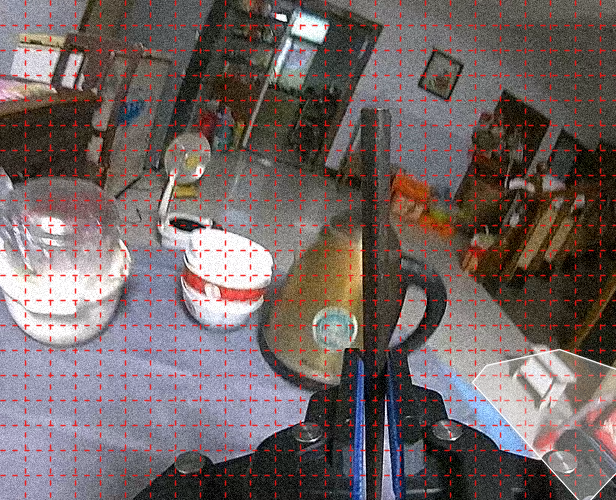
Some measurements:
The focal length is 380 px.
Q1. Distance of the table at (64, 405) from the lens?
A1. 1 ft

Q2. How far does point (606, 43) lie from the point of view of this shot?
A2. 9 ft

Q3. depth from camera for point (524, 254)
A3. 9 ft

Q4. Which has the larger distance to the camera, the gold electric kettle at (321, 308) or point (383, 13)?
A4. point (383, 13)

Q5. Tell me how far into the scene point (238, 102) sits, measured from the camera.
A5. 13 ft

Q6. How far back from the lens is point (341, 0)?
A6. 12 ft

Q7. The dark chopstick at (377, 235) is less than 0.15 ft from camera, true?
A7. no

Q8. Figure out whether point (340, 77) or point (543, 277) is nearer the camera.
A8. point (543, 277)

